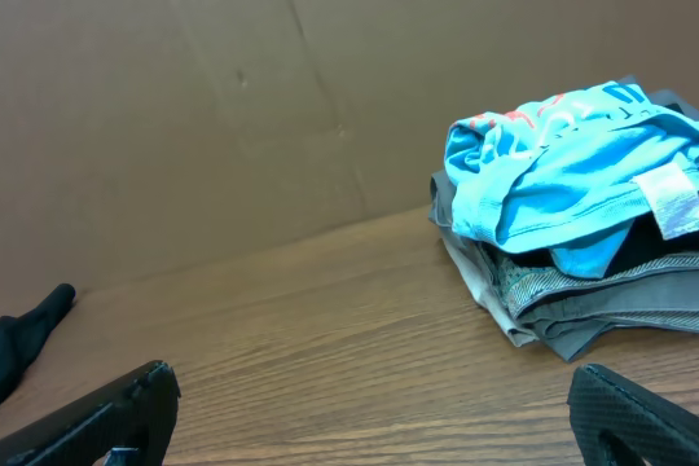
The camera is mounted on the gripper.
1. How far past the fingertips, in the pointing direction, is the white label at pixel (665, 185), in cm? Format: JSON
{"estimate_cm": 18.2}
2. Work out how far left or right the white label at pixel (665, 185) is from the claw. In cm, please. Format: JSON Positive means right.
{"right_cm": 18.5}
